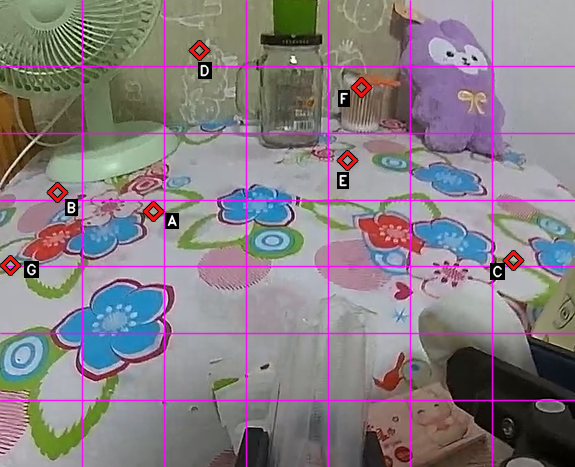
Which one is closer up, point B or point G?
Looks like point G.
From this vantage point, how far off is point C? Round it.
It's about 14 inches away.
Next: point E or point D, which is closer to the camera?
Point E, by the look of it.
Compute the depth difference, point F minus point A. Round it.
Roughly 6 inches.
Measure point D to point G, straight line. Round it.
Around 16 inches.
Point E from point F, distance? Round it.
5 inches
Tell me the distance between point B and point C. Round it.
Approximately 19 inches.
